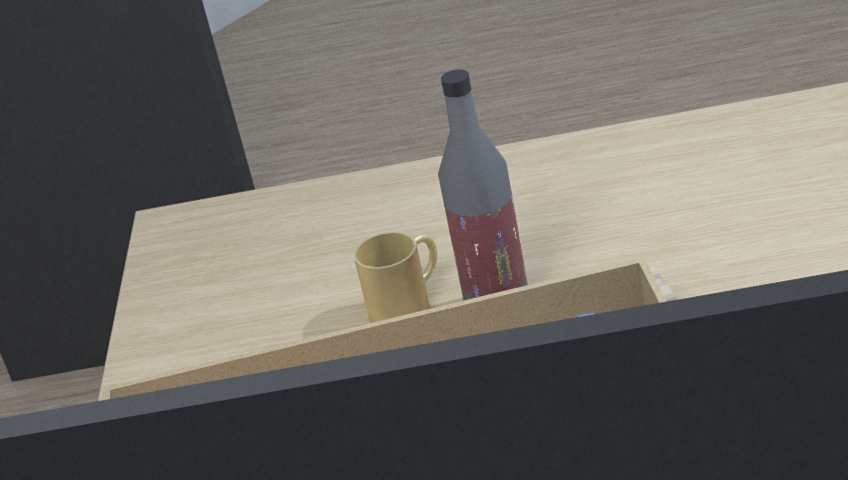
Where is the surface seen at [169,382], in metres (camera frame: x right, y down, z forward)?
(-0.273, 0.153, 1.663)

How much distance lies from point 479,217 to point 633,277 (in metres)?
0.181

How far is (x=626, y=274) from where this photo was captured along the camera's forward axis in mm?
1683

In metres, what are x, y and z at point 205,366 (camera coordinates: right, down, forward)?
(-0.234, 0.136, 1.660)

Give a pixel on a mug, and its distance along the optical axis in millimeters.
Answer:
(394,274), 1742 millimeters

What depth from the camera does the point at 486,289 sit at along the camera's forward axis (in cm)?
172.7

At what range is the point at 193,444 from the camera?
2.971ft

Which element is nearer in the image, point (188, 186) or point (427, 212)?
point (427, 212)

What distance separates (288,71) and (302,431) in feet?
10.199

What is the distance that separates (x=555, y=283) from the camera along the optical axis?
65.91 inches

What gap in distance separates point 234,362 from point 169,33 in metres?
1.113

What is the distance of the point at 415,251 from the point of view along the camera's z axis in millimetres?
1756

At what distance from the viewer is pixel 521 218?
76.18 inches

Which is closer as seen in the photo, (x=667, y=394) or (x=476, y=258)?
(x=667, y=394)

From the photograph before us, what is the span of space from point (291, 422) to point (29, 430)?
0.152 metres

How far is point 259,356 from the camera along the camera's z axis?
1663 mm

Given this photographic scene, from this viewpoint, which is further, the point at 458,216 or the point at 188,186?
the point at 188,186

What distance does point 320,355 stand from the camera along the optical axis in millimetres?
1675
